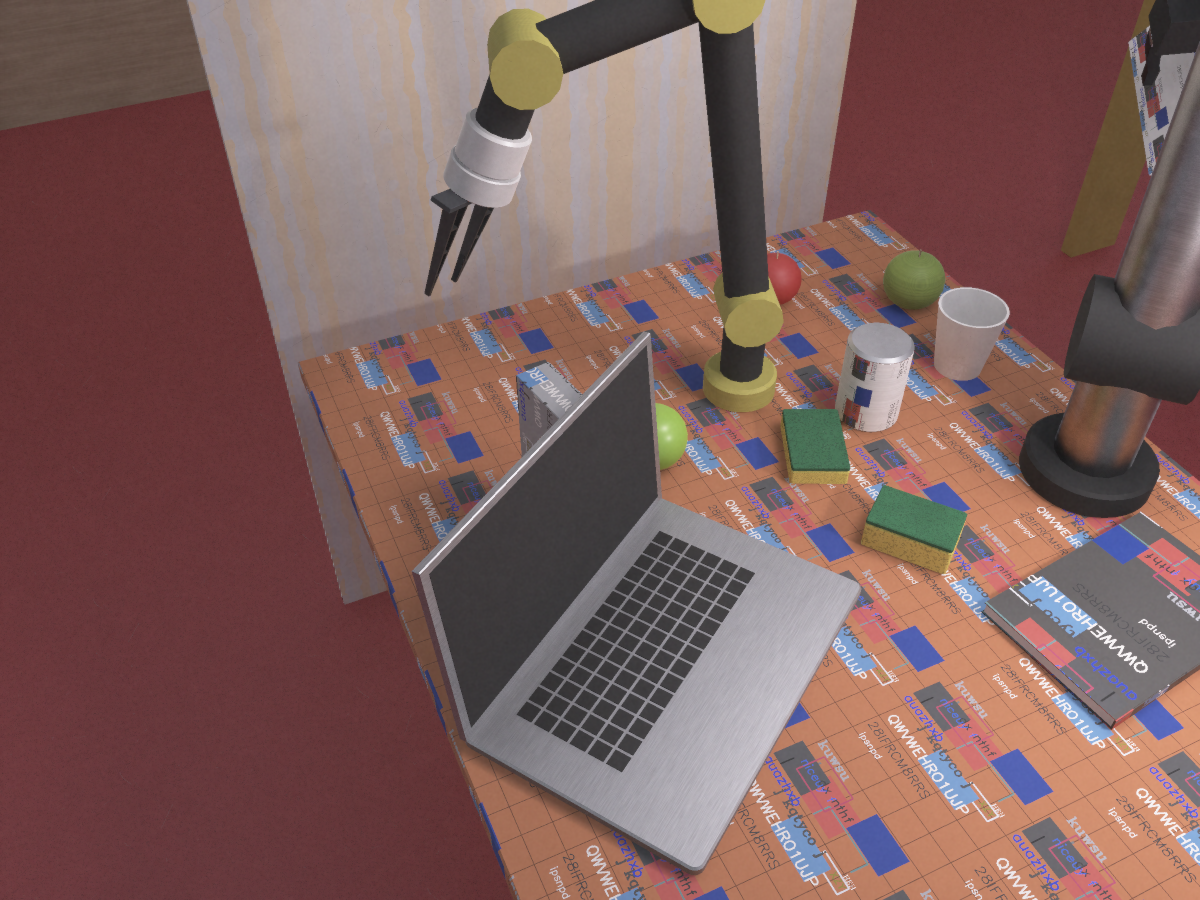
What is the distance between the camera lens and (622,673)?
1.023 metres

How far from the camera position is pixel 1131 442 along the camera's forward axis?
1.146 m

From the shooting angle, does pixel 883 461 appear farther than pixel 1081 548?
Yes

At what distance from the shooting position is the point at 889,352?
3.990 ft

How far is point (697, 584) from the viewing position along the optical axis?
1101 millimetres

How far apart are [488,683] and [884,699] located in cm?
36.6

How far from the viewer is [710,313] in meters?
1.455

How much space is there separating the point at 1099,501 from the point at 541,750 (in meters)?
0.648

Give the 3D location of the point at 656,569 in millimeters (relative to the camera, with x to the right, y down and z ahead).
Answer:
(57, 122, 1116)

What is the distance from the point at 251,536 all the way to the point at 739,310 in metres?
1.165

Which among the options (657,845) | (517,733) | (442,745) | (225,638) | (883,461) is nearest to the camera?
(657,845)

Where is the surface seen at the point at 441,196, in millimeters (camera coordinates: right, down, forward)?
(-155, -247, 1070)

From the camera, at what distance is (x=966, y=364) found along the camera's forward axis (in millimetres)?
1330

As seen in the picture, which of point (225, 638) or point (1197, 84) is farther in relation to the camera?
point (225, 638)

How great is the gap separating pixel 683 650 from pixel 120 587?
1.272m

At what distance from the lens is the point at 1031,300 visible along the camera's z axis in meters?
2.531

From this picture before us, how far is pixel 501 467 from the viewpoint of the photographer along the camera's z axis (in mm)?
1243
